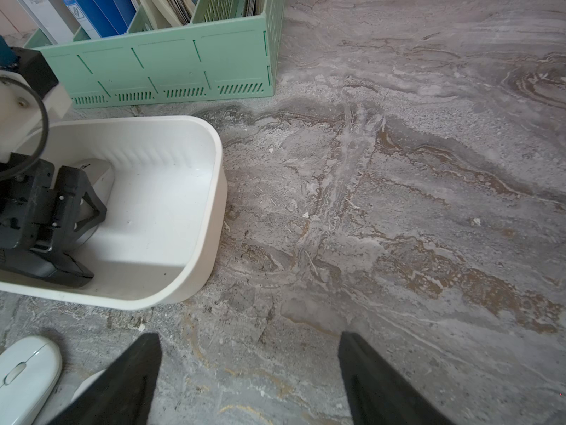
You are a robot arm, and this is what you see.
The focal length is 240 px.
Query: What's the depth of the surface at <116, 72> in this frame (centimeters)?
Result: ~28.4 cm.
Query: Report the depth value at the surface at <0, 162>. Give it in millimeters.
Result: ~147 mm.
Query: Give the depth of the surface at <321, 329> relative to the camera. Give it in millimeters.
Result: ~200 mm.
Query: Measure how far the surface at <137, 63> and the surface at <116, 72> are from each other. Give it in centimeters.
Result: ~3.8 cm.
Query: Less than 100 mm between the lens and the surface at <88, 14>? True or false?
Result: False.
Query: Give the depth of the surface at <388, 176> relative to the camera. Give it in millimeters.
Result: ~254 mm.
